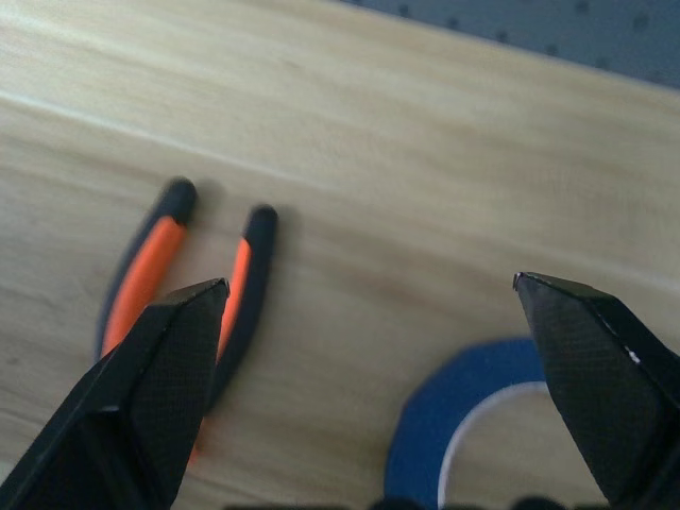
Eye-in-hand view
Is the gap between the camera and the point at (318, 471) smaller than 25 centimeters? yep
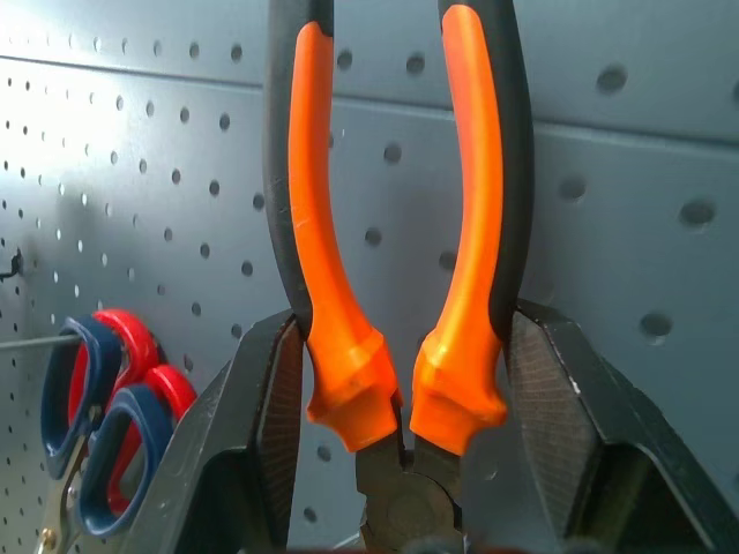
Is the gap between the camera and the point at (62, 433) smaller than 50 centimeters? yep
